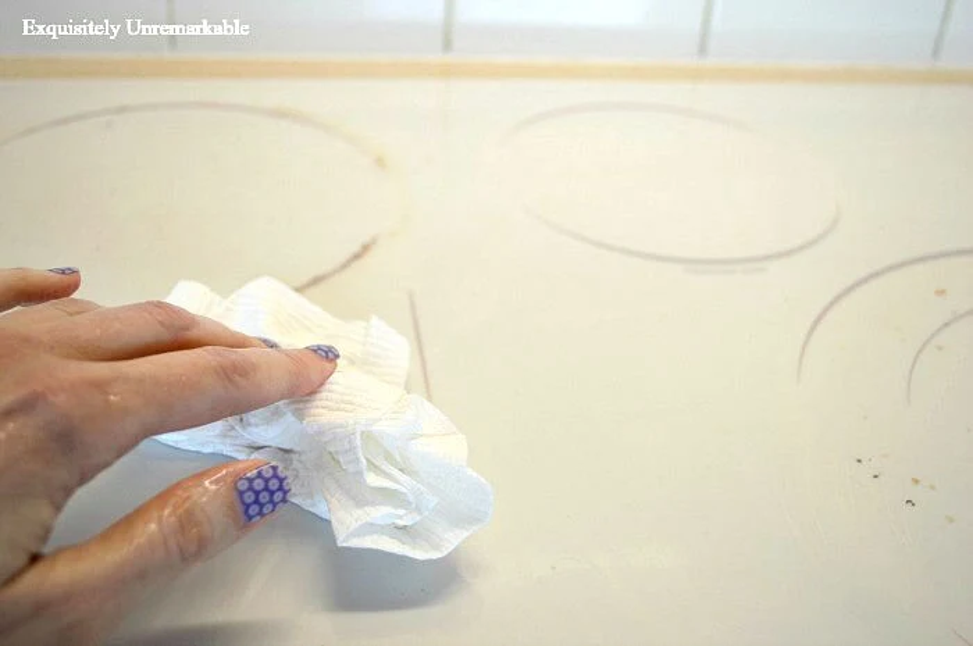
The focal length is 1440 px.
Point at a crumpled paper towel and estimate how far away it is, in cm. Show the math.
Position in the image: (349, 429)
Edges: (180, 282), (463, 538)
Size in the image = √((463 - 180)² + (538 - 282)²) = 382 px
Actual size ≈ 10.8 cm
Distance from the camera = focal length · actual size / size in the image = 1440 · 10.8 / 382 = 40.7 cm
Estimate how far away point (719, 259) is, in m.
0.540
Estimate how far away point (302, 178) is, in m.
0.579
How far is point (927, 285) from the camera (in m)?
0.529
